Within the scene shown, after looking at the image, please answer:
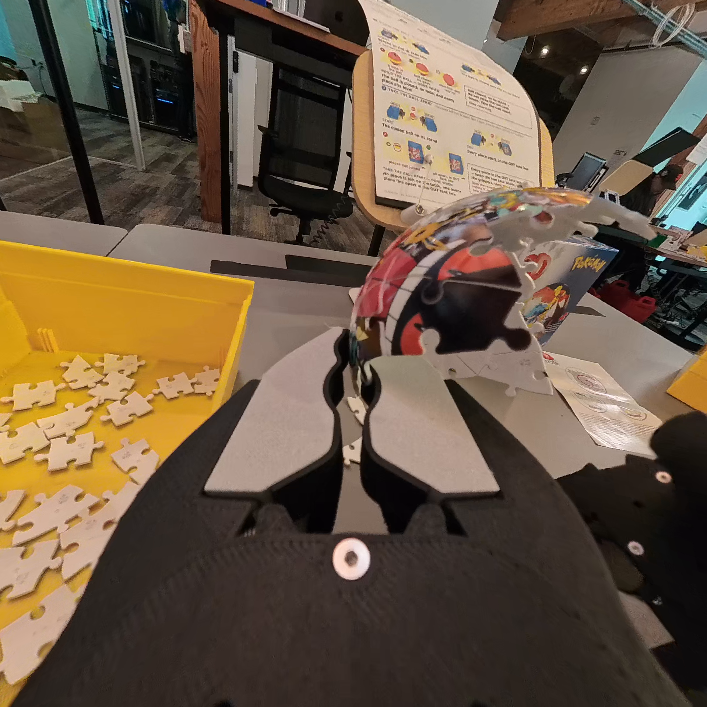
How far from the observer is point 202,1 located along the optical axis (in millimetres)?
1150

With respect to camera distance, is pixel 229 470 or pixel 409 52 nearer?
pixel 229 470

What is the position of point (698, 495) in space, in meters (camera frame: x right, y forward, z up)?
(0.123, 0.106, -0.051)

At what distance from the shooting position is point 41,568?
167 millimetres

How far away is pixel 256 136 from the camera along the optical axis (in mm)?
3384

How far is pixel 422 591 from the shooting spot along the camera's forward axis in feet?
0.149

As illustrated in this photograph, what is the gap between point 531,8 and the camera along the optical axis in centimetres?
475.6

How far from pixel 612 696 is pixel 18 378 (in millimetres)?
391

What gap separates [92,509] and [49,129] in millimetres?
4215

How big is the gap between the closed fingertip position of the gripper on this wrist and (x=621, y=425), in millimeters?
477

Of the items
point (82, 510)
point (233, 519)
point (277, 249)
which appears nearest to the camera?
point (233, 519)

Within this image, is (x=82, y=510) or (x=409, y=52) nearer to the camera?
(x=82, y=510)

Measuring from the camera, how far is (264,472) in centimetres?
6.7

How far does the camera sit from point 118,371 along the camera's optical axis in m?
0.283

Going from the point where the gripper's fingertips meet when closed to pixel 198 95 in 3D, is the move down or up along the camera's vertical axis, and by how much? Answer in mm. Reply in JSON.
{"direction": "up", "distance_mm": 1712}

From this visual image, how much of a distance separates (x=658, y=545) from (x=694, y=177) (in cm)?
766.4

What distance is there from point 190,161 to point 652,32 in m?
6.697

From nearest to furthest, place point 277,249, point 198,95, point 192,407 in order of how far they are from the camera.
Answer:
point 192,407 < point 277,249 < point 198,95

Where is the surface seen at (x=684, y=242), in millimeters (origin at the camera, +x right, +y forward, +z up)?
(3116, 2791, 1041)

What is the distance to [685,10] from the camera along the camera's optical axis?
3486mm

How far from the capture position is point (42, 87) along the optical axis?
3937 millimetres

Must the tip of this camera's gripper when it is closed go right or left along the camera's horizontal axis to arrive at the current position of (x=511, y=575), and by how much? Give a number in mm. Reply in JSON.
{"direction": "right", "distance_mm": 25}

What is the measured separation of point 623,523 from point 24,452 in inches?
15.35

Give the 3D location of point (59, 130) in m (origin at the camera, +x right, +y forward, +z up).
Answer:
(-2.804, 2.825, 2.120)

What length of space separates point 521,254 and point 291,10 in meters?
4.319

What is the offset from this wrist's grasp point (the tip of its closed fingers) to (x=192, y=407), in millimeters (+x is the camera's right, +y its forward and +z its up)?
(-150, 133, -60)

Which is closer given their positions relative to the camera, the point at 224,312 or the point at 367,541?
the point at 367,541
